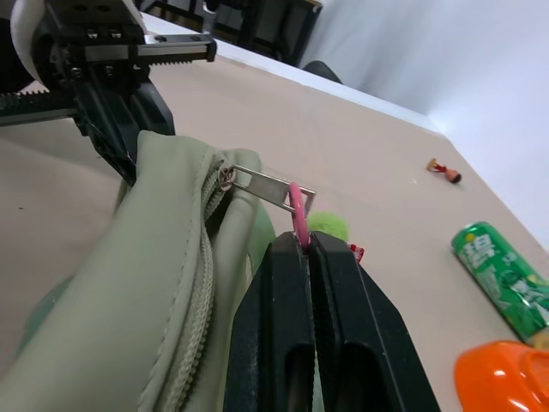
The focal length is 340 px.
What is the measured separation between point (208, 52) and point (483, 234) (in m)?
0.391

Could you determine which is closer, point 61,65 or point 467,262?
point 61,65

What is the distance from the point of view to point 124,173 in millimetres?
139

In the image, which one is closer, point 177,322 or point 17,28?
point 177,322

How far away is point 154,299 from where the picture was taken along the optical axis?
7.8 centimetres

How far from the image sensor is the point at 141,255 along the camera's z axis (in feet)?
0.290

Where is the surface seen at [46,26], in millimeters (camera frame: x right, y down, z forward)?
(-99, -80, 149)

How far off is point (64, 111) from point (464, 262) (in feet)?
1.472

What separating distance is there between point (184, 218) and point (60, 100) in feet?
0.330

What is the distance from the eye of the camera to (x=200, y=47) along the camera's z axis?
0.590 feet

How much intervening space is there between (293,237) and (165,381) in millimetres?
45

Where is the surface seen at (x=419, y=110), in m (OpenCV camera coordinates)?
(0.417, -0.267, 0.943)

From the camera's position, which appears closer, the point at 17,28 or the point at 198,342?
the point at 198,342

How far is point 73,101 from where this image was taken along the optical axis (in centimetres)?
15.4

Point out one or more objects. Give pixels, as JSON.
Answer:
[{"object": "green plush keychain", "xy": [331, 228]}]

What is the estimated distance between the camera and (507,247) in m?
0.398

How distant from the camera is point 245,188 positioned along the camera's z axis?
0.405 feet

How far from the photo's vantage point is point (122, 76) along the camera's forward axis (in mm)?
163
